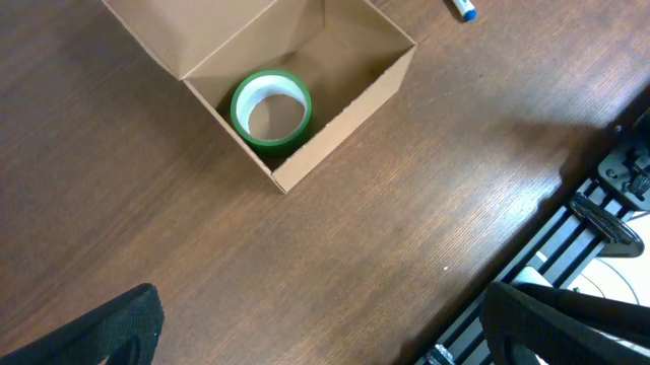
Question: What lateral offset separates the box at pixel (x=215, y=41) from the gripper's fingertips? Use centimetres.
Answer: Best guess: 10.9 cm to the left.

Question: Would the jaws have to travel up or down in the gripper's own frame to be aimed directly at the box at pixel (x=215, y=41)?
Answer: Go up.

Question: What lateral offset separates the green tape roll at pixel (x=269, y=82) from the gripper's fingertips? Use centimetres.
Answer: Best guess: 6.6 cm to the left.

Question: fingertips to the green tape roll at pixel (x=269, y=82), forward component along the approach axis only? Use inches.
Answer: Something like 12.9 in.

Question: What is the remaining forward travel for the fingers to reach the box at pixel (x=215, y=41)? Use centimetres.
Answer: That'd be 28.4 cm.

